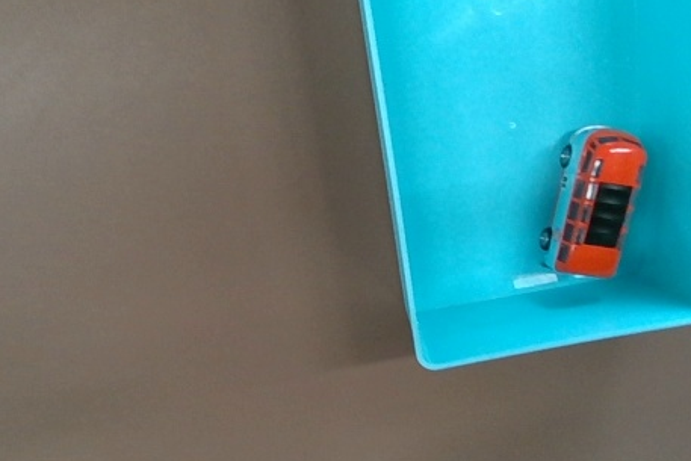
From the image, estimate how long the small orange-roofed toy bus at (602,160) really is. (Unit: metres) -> 0.118 meters
